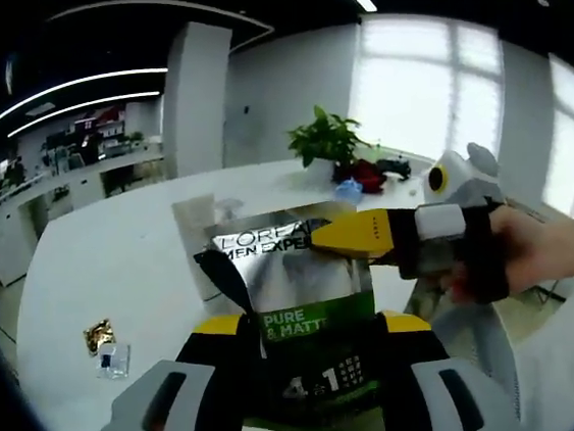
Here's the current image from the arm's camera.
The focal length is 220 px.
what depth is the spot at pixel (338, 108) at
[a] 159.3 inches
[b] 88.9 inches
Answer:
[b]
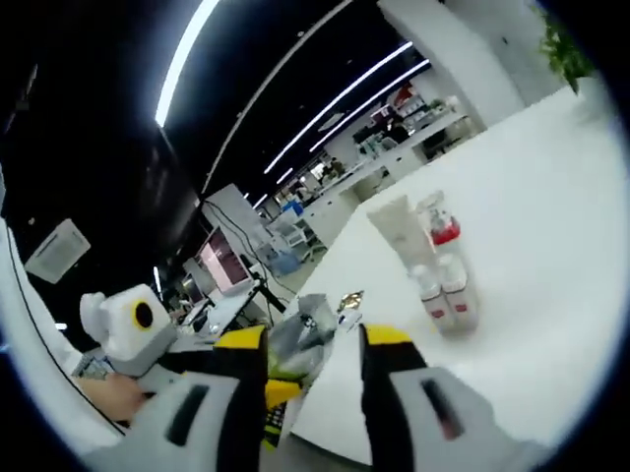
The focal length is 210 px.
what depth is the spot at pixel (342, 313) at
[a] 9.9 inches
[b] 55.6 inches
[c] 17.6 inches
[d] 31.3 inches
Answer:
[c]
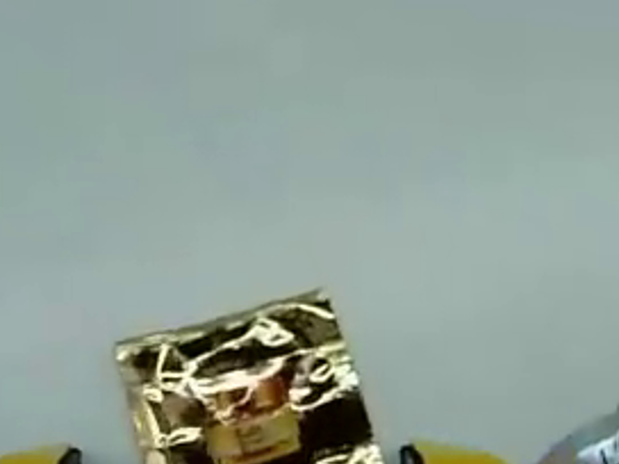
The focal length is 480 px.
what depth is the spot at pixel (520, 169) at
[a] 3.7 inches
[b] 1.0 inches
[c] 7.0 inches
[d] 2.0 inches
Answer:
[c]
